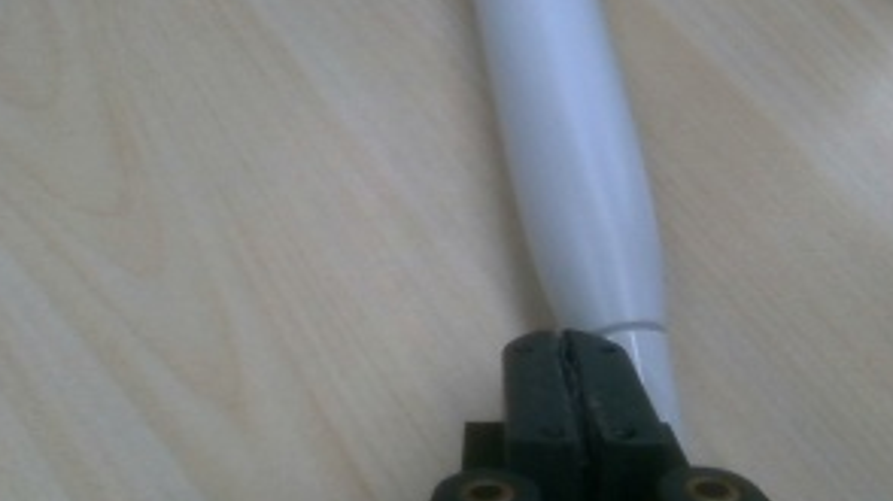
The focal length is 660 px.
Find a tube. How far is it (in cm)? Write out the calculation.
Pixel: (569, 144)
Opposite edges: (521, 215), (648, 186)
Apparent size = sqrt((648 - 521)^2 + (215 - 186)^2) = 130 px
Real size: about 2.3 cm
Distance = focal length * real size / apparent size = 660 * 2.3 / 130 = 11.7 cm
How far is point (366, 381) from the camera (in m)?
0.122
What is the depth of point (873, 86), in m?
0.159
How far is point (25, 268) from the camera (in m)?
0.123
